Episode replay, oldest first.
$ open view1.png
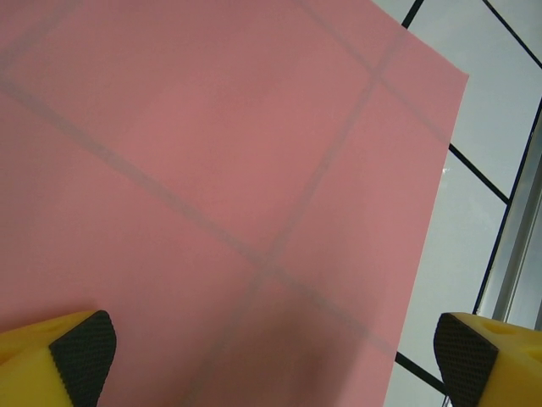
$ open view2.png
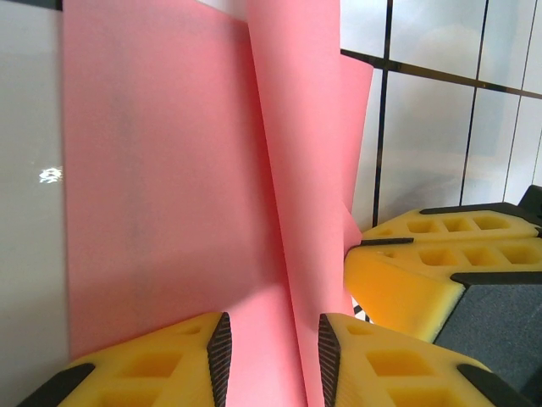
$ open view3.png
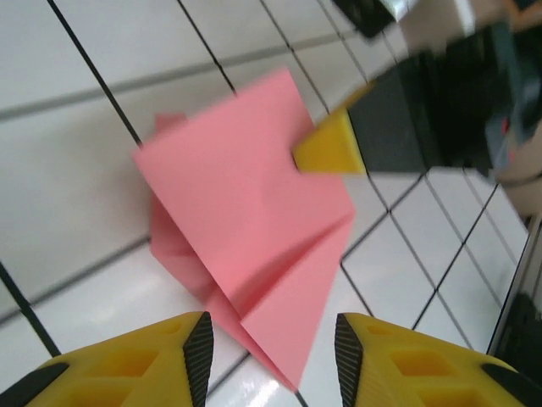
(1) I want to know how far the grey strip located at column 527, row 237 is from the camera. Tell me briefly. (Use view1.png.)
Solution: Estimated at 177 mm.
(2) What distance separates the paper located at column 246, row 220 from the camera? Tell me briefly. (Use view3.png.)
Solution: 186 mm.
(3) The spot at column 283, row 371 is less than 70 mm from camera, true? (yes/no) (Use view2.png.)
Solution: no
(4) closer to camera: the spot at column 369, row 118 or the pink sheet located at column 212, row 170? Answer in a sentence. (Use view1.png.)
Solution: The pink sheet located at column 212, row 170 is nearer the lens.
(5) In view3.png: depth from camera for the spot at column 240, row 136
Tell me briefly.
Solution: Maybe 180 mm.
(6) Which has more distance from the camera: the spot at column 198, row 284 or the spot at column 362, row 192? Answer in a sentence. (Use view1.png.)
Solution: It's the spot at column 362, row 192.
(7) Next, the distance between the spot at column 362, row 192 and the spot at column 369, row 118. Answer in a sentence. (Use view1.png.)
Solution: It comes to 34 mm.
